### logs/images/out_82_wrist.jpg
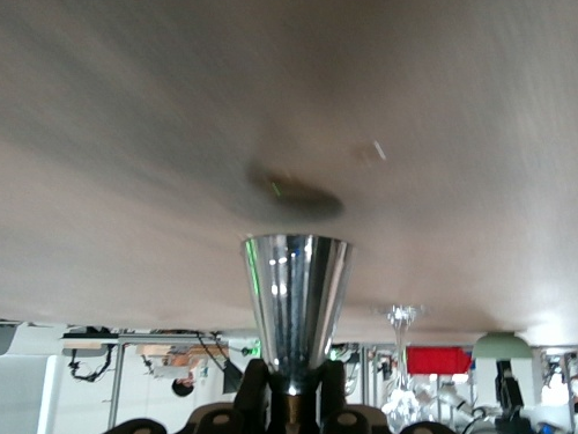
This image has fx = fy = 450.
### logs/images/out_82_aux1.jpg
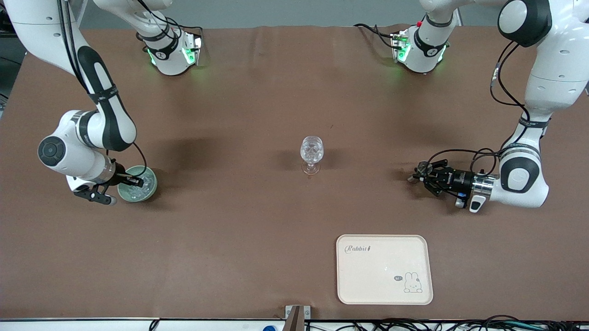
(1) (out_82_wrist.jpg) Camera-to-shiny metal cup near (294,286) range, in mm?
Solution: 146 millimeters
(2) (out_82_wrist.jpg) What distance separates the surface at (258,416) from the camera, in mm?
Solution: 130 millimeters
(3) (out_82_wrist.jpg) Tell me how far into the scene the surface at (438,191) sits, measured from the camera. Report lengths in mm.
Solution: 138 millimeters
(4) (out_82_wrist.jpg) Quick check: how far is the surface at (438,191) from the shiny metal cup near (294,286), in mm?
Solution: 55 millimeters
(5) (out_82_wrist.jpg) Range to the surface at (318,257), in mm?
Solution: 148 millimeters
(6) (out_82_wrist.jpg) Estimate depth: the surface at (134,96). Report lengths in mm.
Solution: 94 millimeters
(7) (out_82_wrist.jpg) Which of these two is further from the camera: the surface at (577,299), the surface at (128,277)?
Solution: the surface at (577,299)
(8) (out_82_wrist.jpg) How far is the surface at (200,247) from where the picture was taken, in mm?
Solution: 223 millimeters
